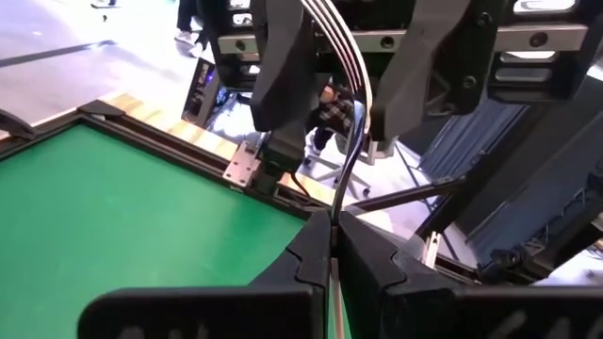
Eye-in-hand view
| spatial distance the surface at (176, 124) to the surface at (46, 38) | 9.0 feet |
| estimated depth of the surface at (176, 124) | 2.3 feet |
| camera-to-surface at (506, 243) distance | 8.7 feet |
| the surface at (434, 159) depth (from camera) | 12.1 feet |
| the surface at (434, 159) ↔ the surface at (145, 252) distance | 12.2 feet |
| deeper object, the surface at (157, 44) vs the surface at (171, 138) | the surface at (157, 44) |
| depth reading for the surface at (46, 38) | 8.1 feet |
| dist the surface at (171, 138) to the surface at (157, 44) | 11.3 feet |
